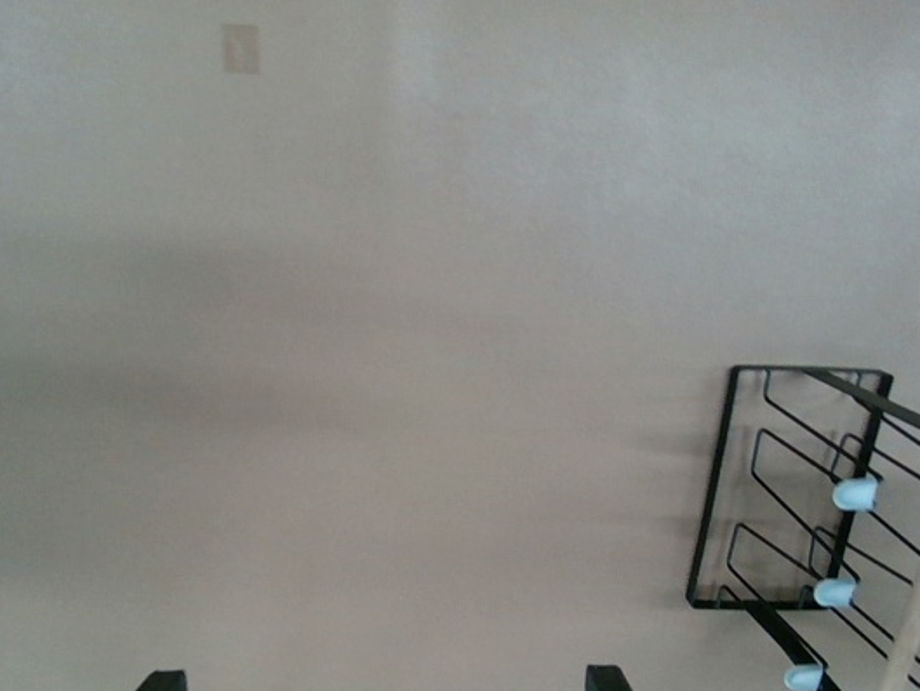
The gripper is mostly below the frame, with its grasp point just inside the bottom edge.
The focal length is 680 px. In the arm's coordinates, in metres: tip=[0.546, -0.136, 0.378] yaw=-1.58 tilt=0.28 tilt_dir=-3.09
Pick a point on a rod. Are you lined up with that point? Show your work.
Rod: pixel (898, 660)
Where the gripper would land: (408, 328)
Gap right in the image ≈ 0.315 m
Gap up in the image ≈ -0.189 m
Image right, in the arm's axes = (cos(yaw), sin(yaw)) = (cos(-1.58), sin(-1.58)) = (-0.009, -1.000)
Image up, in the arm's axes = (-sin(yaw), cos(yaw)) = (1.000, -0.009)
Move = gap right × image right + gap up × image up = 0.315 × (-0.009, -1.000) + (-0.189) × (1.000, -0.009) = (-0.192, -0.313) m
Target = tip + move = (0.546, -0.136) + (-0.192, -0.313) = (0.354, -0.449) m
Distance to move = √((-0.192)² + (-0.313)²) = 0.367 m
Lined up (within 0.02 m)? 0.367 ≥ 0.02, so no
